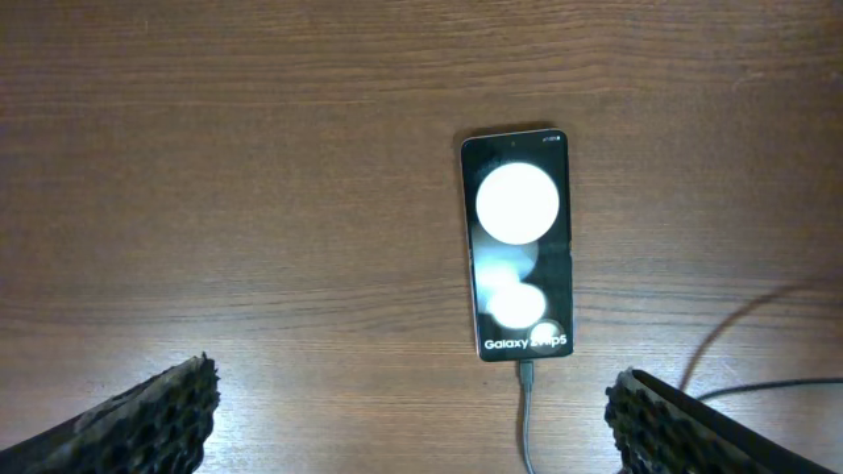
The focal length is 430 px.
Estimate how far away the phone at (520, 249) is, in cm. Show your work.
Actual span ~ 16.4 cm
Opposite edges: (512, 133), (528, 358)
Span in pixels = sqrt((528 - 512)**2 + (358 - 133)**2) = 226 px
Depth = focal length * actual span / span in pixels = 430 * 16.4 / 226 = 31.2 cm
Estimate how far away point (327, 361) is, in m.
0.34
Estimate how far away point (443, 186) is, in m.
0.30
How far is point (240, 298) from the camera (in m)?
0.33
